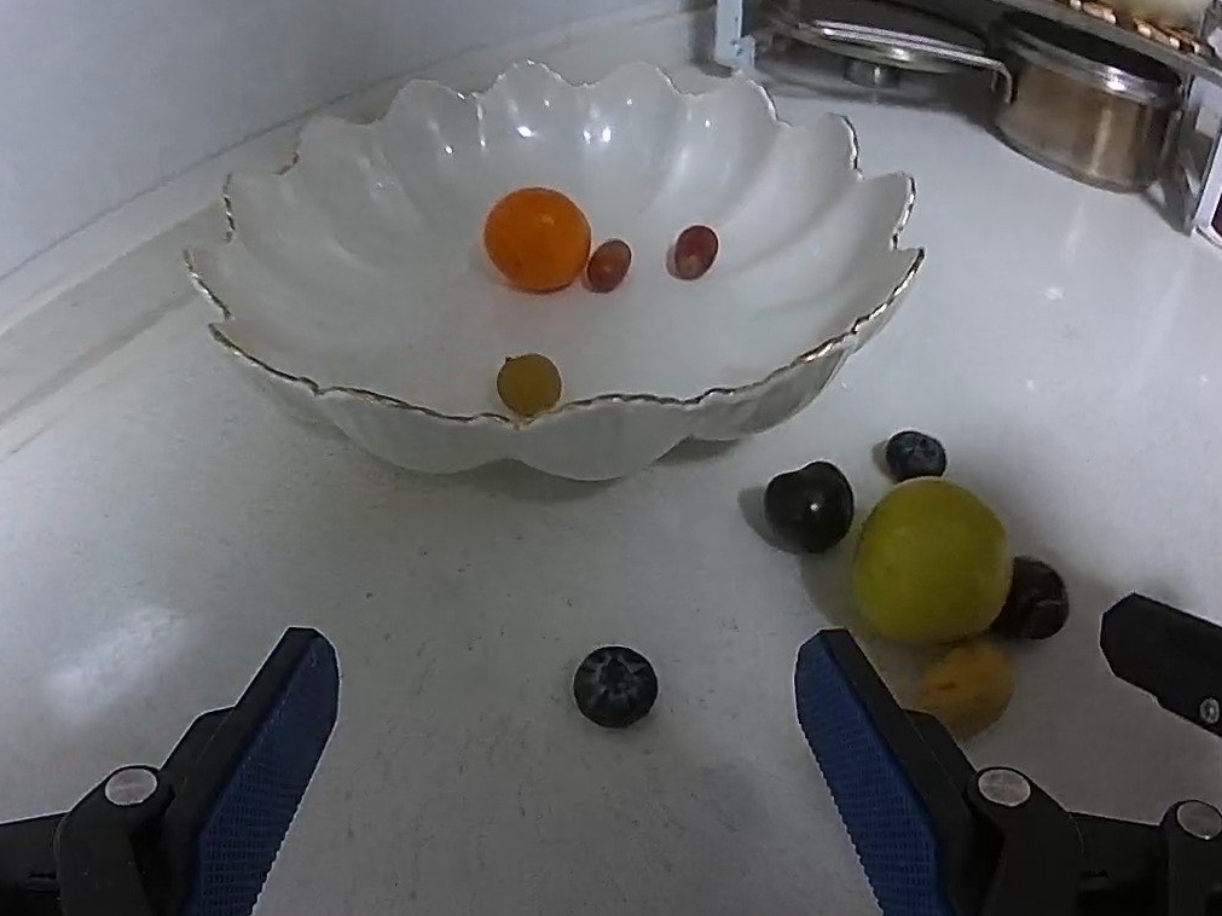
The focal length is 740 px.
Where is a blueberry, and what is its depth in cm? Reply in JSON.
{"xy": [618, 688], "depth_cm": 18.8}
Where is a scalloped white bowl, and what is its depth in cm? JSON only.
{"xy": [355, 295], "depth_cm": 31.9}
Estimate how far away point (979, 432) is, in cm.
26.0
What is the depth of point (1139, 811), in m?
0.150
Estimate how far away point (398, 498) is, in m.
0.255
